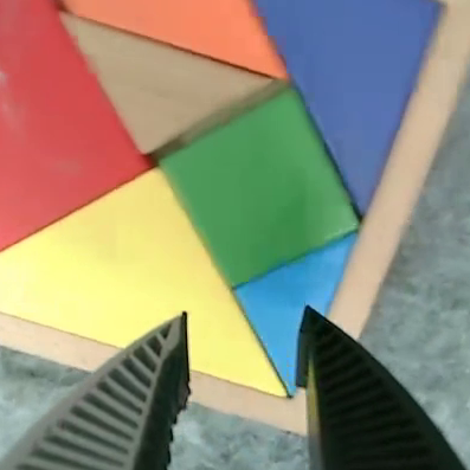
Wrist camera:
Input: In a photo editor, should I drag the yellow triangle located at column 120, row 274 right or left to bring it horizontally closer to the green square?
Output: right
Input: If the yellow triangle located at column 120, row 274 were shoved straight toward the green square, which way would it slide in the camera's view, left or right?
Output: right
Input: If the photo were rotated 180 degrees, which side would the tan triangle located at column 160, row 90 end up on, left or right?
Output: right
